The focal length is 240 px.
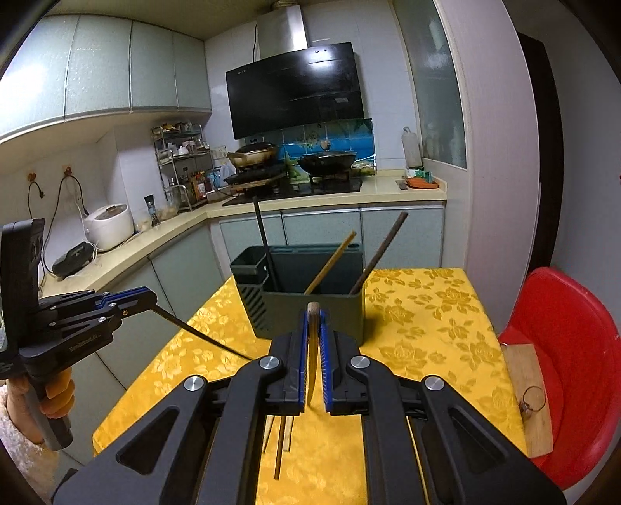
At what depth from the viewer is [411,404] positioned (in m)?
0.061

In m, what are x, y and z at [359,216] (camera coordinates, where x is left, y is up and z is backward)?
(-0.217, 0.180, -1.025)

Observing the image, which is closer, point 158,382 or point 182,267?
point 158,382

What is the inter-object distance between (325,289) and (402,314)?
0.176 meters

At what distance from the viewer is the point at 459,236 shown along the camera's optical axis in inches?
30.32

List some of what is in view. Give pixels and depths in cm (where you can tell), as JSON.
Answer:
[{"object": "fuzzy white sleeve", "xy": [19, 443]}, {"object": "yellow cloth", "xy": [423, 322], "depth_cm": 40.7}, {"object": "pale chopstick", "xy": [312, 349]}, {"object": "red chair", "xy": [562, 357]}]

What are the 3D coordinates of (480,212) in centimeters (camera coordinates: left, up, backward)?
(-56.7, 15.0, -63.8)

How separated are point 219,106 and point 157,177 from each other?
69.8 centimetres

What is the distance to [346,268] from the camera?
370 millimetres

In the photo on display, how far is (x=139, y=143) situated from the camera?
3.433 feet

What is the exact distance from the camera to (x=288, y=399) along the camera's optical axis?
65 millimetres

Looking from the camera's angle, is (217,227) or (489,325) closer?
(489,325)

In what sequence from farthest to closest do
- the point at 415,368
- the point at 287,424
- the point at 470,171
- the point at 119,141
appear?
the point at 119,141, the point at 470,171, the point at 415,368, the point at 287,424

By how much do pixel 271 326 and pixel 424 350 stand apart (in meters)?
0.273

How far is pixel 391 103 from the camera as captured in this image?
3.939ft

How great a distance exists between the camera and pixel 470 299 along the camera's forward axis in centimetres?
43.0

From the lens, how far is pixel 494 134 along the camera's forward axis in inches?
20.16

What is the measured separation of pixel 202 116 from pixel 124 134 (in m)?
0.656
